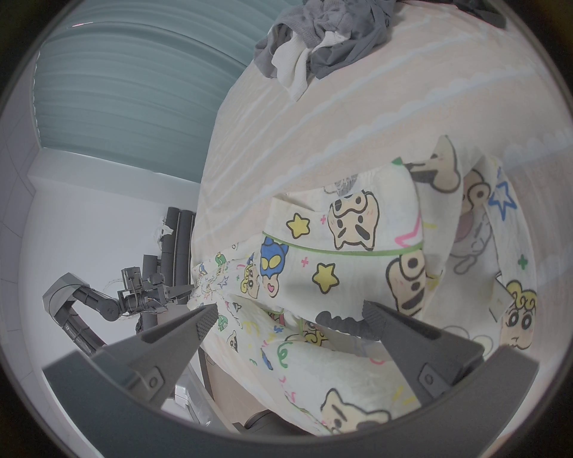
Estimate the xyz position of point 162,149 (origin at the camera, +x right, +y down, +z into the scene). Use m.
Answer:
(-1.442, -0.936, 1.377)

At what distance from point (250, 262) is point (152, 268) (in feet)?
6.407

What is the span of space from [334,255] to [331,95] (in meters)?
0.205

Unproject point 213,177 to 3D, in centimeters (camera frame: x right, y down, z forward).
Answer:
(-25.6, -18.2, 50.2)

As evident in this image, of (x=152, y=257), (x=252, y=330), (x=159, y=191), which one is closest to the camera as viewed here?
(x=252, y=330)

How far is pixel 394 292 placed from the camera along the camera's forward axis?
7.7cm

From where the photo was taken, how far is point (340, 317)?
9.7 cm

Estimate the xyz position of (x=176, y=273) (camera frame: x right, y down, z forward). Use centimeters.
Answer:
(-130.9, 52.6, 156.4)

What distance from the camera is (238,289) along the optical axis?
0.192m

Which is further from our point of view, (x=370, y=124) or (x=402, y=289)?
(x=370, y=124)

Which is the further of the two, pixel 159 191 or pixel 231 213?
pixel 159 191

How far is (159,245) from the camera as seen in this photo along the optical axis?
1.616m

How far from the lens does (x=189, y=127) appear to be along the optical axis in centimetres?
125.0

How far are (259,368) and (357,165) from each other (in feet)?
0.890

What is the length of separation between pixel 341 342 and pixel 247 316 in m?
0.102

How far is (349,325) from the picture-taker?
0.301 feet

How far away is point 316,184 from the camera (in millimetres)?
160

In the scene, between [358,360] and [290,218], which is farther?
[290,218]

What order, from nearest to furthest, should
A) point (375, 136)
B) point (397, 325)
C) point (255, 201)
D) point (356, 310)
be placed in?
point (397, 325) → point (356, 310) → point (375, 136) → point (255, 201)

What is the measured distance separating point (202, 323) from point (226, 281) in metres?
0.161

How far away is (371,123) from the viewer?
0.119 metres

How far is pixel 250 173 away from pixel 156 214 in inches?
82.40

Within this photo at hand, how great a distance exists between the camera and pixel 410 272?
73 mm
